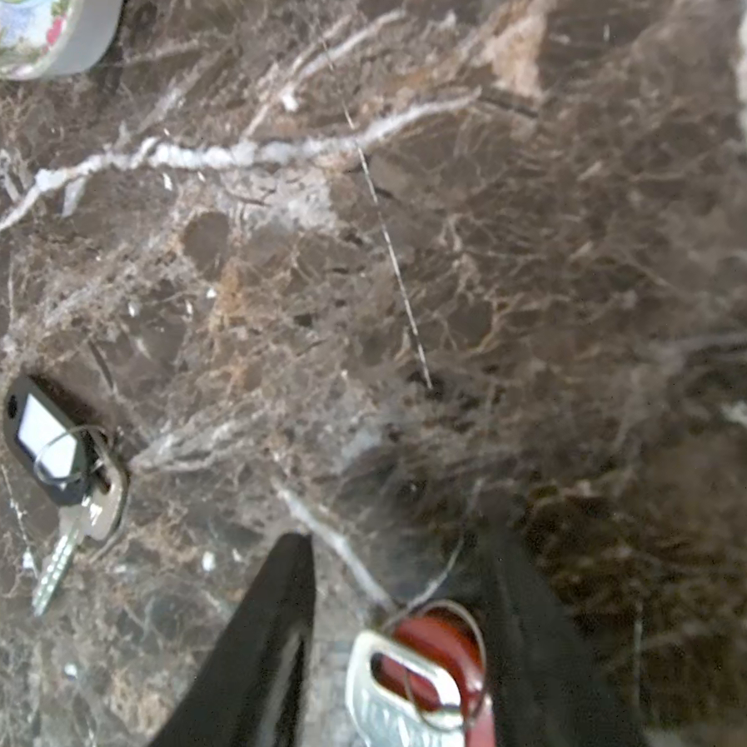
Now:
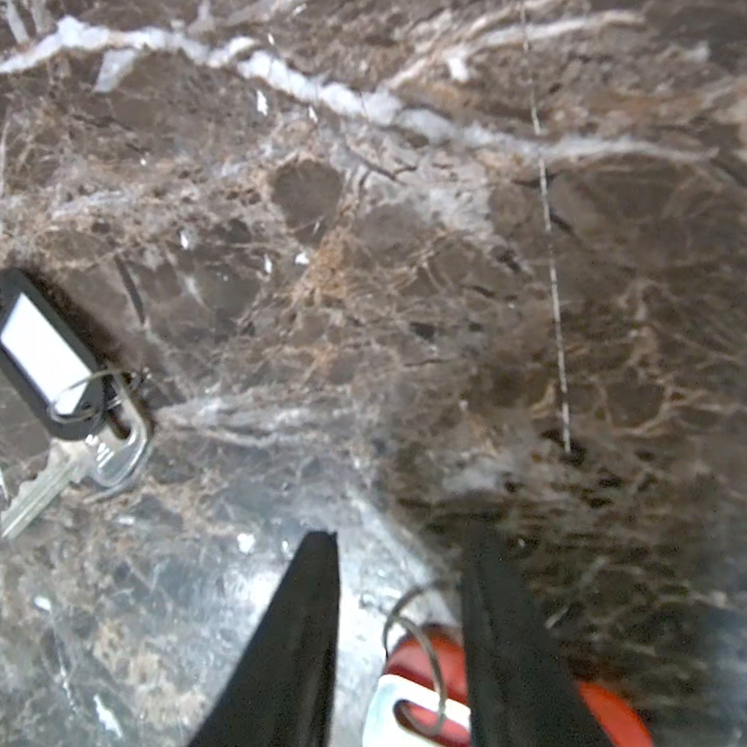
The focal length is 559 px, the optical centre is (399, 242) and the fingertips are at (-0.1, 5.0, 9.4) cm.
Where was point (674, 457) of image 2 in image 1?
[513, 363]
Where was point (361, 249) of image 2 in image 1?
[249, 269]
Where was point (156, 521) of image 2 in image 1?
[141, 563]
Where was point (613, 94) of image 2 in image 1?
[397, 76]
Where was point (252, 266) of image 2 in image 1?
[178, 313]
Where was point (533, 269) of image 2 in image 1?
[371, 238]
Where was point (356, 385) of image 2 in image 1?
[264, 386]
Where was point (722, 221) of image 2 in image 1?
[498, 144]
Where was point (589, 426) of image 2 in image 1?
[441, 359]
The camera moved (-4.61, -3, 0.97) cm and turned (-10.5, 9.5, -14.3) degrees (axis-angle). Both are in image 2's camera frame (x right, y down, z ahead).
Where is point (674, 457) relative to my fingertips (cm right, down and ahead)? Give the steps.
Same point in image 1: (513, 363)
Lens distortion: small
Corrected for the turn = (513, 363) rotated by (10.5, -9.5, 14.3) degrees = (398, 270)
Parallax in x = 398 − 674 = -276 px
Pixels from centre = 398 − 399 = -1 px
Depth = (focal length × move right − pixels from centre × move ahead) ÷ parallax = (559 × (-4.61) − (-1) × 0.97) ÷ (-276) = (-2576.99 − (-0.97)) ÷ (-276) = -2576.02 ÷ (-276) = 9.3 cm
Right of the camera ≈ 4.6 cm
Down from the camera ≈ 3.4 cm
From the fingertips = (right, down, depth) − fingertips = (4.6, 3.4, 9.3) − (-0.1, 5.0, 9.4) = (4.7, -1.6, -0.1) cm
If I closed now, would that point be between the fingertips? maybe
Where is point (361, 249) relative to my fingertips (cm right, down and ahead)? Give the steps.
Same point in image 1: (249, 269)
Lens distortion: small
Corrected for the turn = (249, 269) rotated by (10.5, -9.5, 14.3) degrees = (153, 112)
Parallax in x = 153 − 361 = -208 px
Pixels from centre = 153 − 399 = -246 px
Depth = (focal length × move right − pixels from centre × move ahead) ÷ parallax = (559 × (-4.61) − (-246) × 0.97) ÷ (-208) = (-2576.99 − (-238.62)) ÷ (-208) = -2338.37 ÷ (-208) = 11.2 cm
Right of the camera = (x − centre x) × depth ÷ focal length = (361 − 399) × 11.2 ÷ 559 = -0.8 cm
Down from the camera = (y − centre y) × depth ÷ focal length = (249 − 242) × 11.2 ÷ 559 = 0.1 cm
From the fingertips = (right, down, depth) − fingertips = (-0.8, 0.1, 11.2) − (-0.1, 5.0, 9.4) = (-0.7, -4.9, 1.8) cm
If I closed now, would that point be between the fingertips? no
